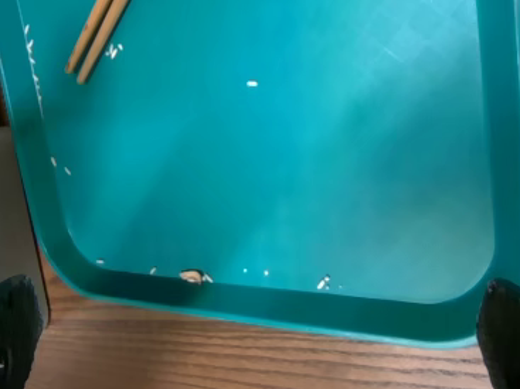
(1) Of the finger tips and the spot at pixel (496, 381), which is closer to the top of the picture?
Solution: The finger tips.
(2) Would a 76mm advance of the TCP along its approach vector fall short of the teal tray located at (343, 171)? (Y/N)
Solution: Y.
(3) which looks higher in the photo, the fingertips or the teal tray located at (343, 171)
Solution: The teal tray located at (343, 171).
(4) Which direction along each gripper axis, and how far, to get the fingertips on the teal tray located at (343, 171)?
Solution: Right by 4cm, down by 4cm, forward by 12cm.
